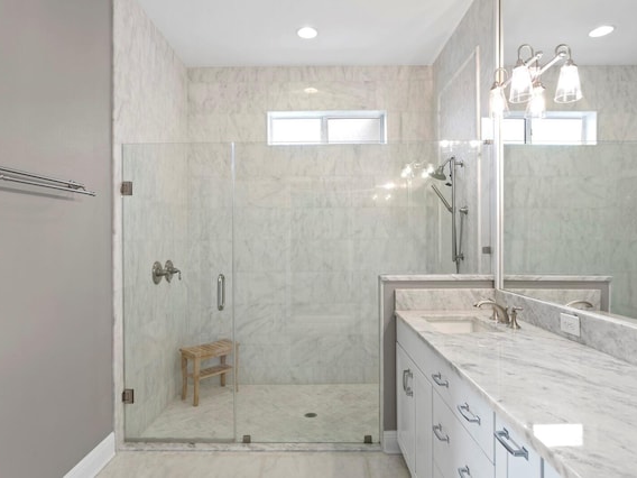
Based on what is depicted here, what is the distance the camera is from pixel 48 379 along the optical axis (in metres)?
1.84

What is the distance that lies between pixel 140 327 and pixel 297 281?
1.06 m

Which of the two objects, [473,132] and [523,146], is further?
[473,132]

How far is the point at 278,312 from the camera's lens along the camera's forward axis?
9.03 feet

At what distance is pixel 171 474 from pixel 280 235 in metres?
1.54

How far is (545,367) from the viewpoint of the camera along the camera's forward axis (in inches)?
50.1

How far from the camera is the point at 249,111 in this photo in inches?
148

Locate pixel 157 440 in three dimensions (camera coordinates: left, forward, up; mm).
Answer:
(1009, 2501, -1264)

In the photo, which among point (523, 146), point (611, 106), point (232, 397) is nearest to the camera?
point (611, 106)

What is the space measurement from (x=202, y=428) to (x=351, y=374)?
3.33 ft

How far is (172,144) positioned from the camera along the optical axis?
8.74 ft

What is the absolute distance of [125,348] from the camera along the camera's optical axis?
2.53 m

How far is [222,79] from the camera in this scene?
374 cm

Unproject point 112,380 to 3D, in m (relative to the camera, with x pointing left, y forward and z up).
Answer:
(1.25, 2.43, -0.86)

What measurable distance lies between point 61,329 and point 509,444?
198 centimetres

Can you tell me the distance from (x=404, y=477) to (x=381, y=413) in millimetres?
385

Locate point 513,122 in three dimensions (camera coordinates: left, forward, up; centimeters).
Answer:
(-103, 207, 61)

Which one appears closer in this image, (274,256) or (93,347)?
(93,347)

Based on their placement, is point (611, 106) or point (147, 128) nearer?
point (611, 106)

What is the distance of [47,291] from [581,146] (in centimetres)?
243

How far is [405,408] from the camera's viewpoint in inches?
84.0

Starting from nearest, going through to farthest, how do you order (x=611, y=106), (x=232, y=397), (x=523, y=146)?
(x=611, y=106) → (x=523, y=146) → (x=232, y=397)

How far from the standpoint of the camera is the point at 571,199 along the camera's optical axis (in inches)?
66.2
